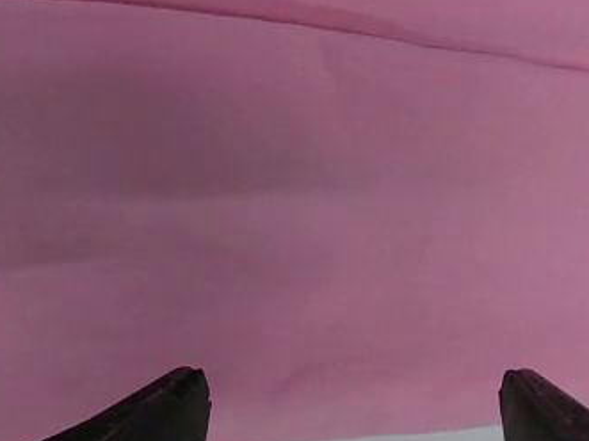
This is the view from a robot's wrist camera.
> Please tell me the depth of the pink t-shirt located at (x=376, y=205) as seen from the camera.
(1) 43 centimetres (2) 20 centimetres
2
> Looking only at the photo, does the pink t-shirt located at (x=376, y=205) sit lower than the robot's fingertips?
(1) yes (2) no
2
